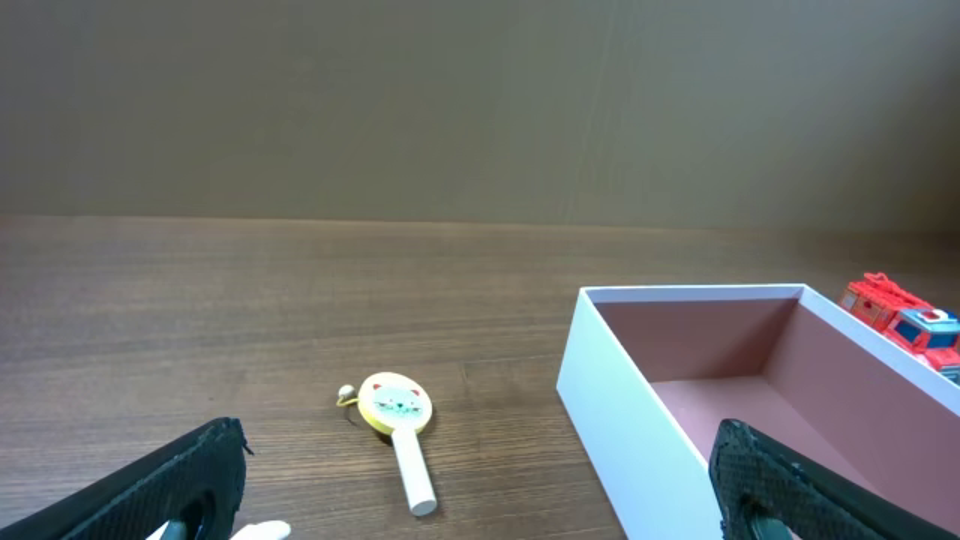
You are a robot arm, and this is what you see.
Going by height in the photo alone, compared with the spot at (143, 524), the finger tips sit higher.
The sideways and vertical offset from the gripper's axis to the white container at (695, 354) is 17 centimetres right and 15 centimetres down.
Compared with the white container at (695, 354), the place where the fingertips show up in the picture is lower.
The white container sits 38 centimetres from the camera.
